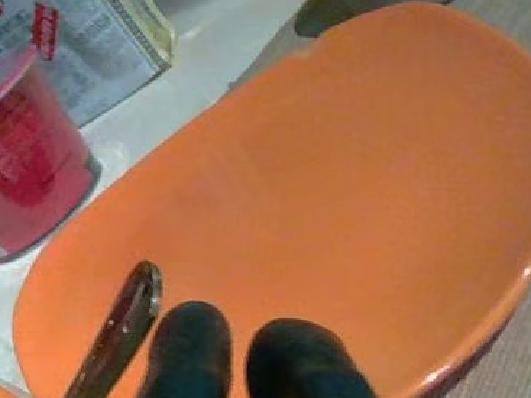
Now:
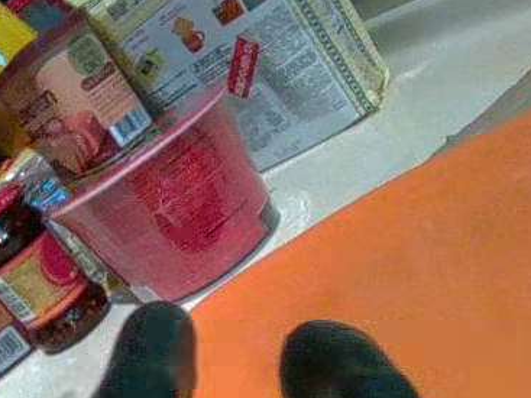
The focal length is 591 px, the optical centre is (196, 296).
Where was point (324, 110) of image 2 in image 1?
[124, 69]
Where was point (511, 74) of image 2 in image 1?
[270, 30]
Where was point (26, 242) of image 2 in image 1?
out of view
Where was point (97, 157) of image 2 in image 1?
out of view
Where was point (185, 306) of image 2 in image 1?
[30, 254]
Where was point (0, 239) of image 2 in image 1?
out of view
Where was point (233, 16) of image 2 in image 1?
out of view
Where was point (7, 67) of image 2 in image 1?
out of view
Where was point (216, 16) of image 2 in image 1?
out of view
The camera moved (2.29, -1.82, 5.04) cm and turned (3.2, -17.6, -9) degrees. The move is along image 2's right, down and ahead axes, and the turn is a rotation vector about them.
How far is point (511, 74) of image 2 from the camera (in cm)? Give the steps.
Same point in image 1: (270, 30)
Lens distortion: small
Without the rotation = (270, 30) rotated by (-3.2, 17.6, 9) degrees = (507, 75)
Disparity in x = 507 - 511 = -4 px, too small to triangulate
Depth by eye ≈ 32.7 cm
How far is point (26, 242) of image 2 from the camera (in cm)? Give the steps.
Same point in image 1: out of view, so can't triangulate
Depth by eye ≈ 38.6 cm
